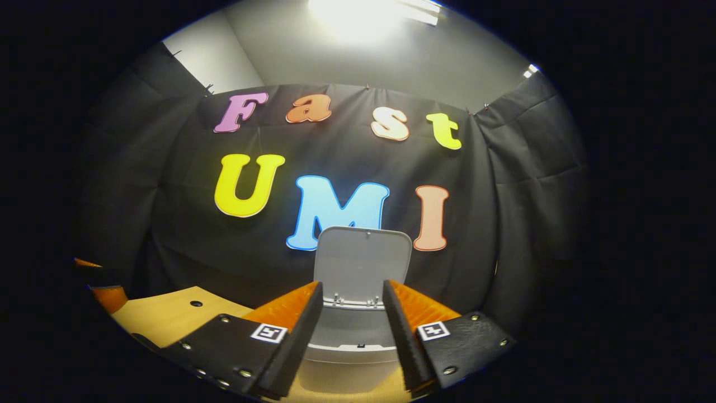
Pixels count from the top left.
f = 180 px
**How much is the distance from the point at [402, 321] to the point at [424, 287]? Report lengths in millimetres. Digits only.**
661

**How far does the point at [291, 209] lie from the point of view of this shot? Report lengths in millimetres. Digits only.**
606

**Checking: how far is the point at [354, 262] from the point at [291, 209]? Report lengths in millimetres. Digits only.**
369

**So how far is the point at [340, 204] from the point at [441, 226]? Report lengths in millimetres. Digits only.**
417

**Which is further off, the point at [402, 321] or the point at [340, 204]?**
point at [340, 204]

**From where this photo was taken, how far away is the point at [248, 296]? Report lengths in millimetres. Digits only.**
521

